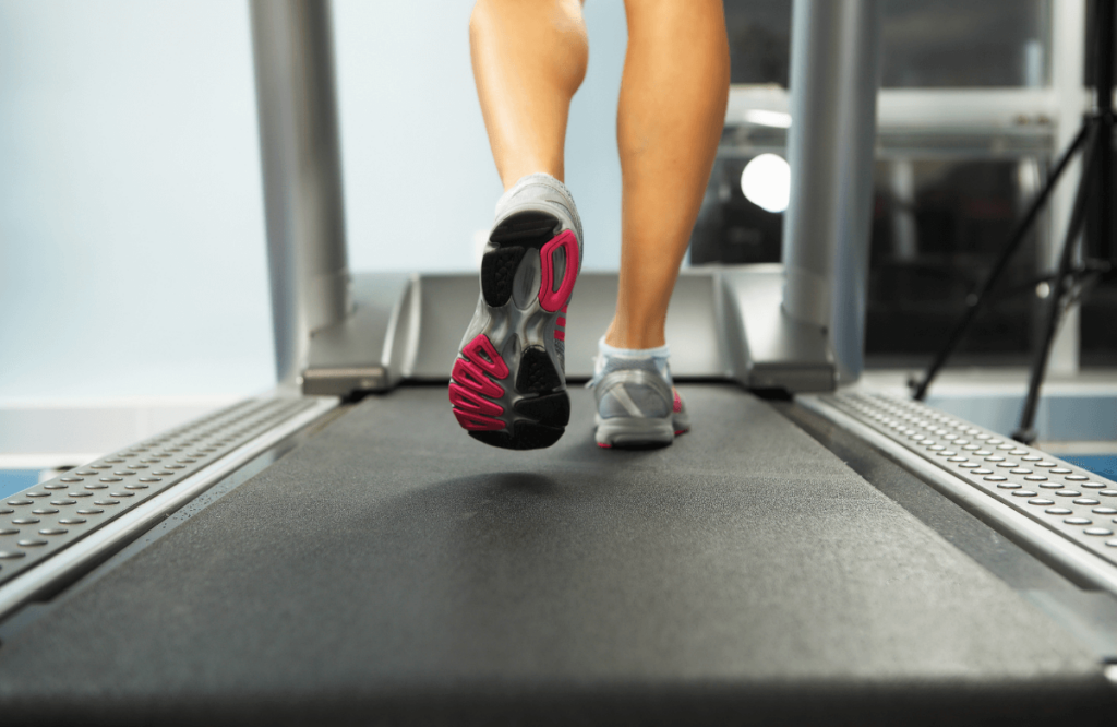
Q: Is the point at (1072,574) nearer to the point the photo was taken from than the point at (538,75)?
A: Yes.
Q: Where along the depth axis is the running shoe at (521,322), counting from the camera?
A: Approximately 1052mm.
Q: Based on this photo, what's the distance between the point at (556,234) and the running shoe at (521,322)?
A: Approximately 97mm.
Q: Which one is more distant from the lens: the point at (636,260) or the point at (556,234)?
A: The point at (636,260).
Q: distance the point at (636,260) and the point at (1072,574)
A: Approximately 609mm.
